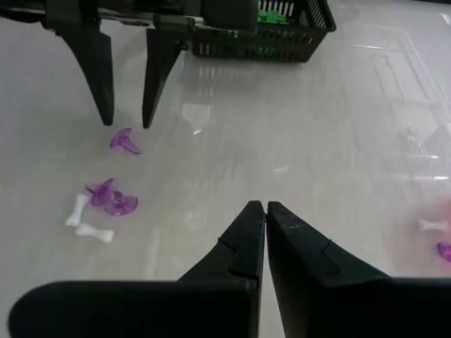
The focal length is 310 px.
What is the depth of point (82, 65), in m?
0.212
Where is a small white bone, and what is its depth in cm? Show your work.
Position in the image: (72, 221)
Endpoints: (71, 225), (83, 194)
Span in the image = √((83 − 71)² + (225 − 194)²) = 33 px
Real span ≈ 2.3 cm
Depth = focal length × real span ÷ span in the image = 310 × 2.3 ÷ 33 = 21.6 cm
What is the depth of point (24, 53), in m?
0.307
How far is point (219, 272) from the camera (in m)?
0.061
